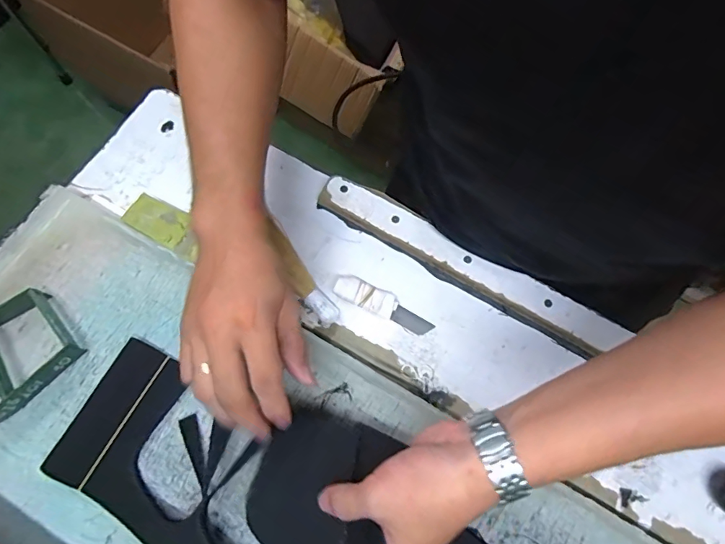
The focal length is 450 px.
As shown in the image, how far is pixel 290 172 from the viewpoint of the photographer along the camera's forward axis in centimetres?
51.0

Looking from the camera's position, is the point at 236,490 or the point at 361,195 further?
the point at 361,195

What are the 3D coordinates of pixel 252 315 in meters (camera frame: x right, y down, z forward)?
(-0.074, 0.029, 0.306)

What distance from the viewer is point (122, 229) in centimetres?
45.3

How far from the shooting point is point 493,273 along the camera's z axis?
453 mm

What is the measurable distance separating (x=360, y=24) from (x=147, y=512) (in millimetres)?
1145

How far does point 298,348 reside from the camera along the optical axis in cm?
34.1

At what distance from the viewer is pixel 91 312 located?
0.43 metres

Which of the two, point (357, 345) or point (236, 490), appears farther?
point (357, 345)

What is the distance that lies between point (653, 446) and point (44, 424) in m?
0.47

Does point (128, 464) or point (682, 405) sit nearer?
point (682, 405)

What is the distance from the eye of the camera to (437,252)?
1.500ft

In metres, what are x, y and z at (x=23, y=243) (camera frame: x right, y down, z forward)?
(-0.331, -0.028, 0.450)

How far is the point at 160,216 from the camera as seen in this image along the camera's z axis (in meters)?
0.46

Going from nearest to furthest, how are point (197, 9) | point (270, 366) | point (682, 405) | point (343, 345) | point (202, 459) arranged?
point (682, 405) → point (270, 366) → point (197, 9) → point (202, 459) → point (343, 345)

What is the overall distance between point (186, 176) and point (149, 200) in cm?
6.0

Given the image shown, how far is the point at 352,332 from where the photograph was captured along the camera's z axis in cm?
45.1

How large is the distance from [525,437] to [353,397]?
0.551 feet

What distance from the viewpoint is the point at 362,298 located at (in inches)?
17.78

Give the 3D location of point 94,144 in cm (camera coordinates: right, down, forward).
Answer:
(-120.7, -57.4, 206.6)

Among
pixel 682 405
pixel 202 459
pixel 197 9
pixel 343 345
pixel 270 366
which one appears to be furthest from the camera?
pixel 343 345

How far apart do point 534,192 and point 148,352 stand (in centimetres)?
34.7

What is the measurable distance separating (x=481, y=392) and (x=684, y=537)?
220mm
